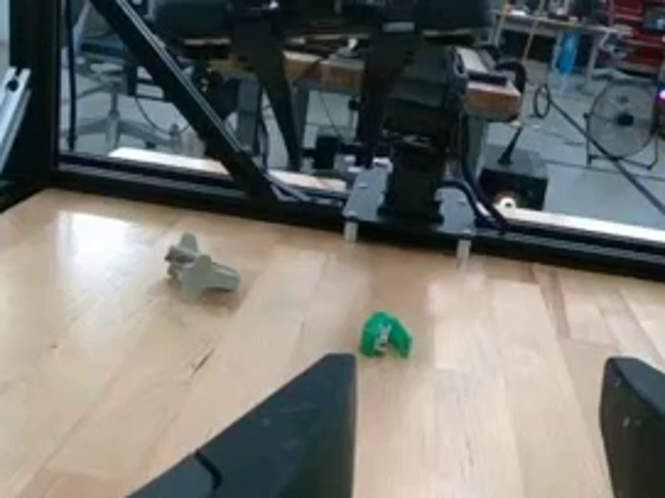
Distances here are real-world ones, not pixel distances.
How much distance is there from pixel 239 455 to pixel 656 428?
0.045 m

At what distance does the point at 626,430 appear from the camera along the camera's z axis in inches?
3.63

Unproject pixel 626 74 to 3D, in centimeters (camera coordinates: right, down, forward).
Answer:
(181.8, -107.4, 475.3)

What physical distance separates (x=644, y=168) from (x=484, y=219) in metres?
4.003

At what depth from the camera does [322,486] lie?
0.274 ft

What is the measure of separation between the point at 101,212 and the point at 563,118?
4.096 m

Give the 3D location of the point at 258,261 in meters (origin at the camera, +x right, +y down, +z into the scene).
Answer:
(-0.059, 0.010, 0.666)

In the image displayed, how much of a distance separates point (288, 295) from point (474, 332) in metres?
0.143

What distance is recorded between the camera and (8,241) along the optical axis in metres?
0.644

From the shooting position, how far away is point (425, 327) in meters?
0.579

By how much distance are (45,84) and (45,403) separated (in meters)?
0.408

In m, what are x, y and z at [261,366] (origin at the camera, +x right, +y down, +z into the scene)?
(-0.043, 0.073, 0.501)

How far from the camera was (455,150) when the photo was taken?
0.734m

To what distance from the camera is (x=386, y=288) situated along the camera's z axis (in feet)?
2.103

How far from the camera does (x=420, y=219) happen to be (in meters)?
0.756

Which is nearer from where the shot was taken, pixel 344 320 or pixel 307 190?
pixel 344 320

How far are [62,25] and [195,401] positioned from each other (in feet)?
1.440

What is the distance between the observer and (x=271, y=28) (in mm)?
456

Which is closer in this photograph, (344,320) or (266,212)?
(344,320)

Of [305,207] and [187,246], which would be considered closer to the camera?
[187,246]

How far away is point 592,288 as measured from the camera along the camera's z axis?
27.45 inches

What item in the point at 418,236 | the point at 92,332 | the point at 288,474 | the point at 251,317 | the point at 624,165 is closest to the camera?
the point at 288,474

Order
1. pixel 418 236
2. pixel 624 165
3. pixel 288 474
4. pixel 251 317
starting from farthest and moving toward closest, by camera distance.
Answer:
pixel 624 165, pixel 418 236, pixel 251 317, pixel 288 474
